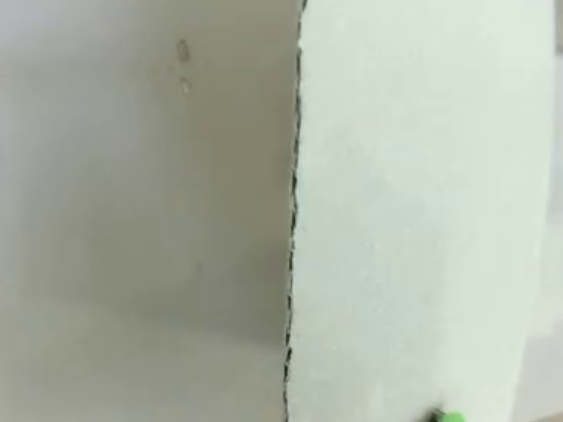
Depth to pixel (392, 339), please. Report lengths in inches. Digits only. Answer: 5.0
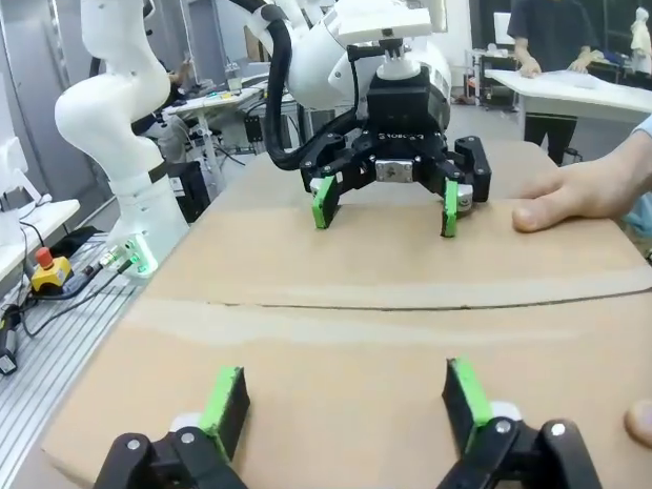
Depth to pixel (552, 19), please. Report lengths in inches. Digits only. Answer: 52.8
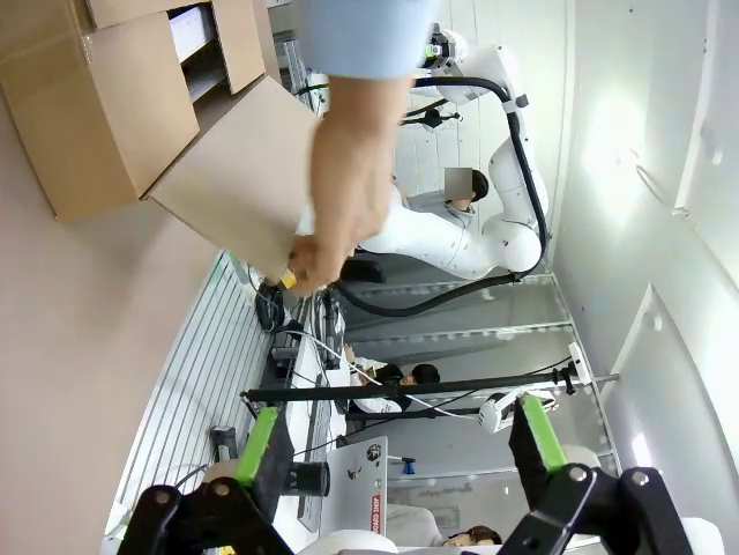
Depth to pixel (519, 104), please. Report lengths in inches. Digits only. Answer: 32.6
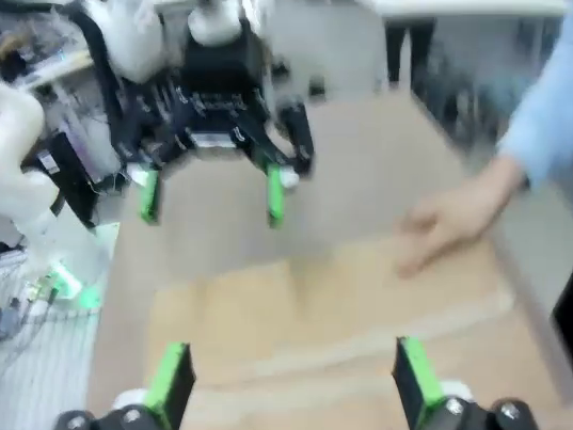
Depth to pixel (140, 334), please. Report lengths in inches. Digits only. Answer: 18.2
